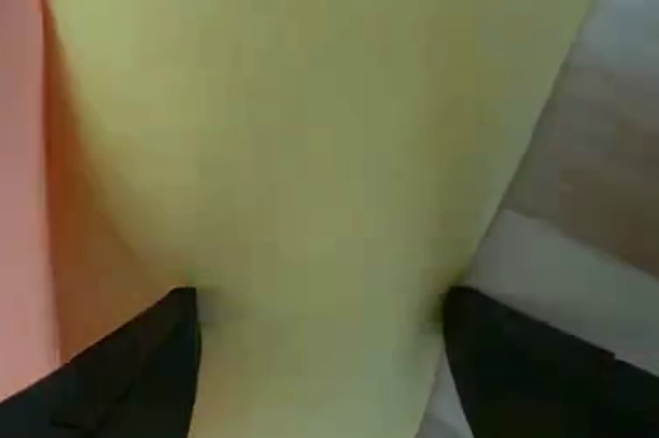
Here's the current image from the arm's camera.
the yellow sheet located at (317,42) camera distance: 10.9 centimeters
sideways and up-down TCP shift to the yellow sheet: 0.3 centimeters left / 4.9 centimeters up
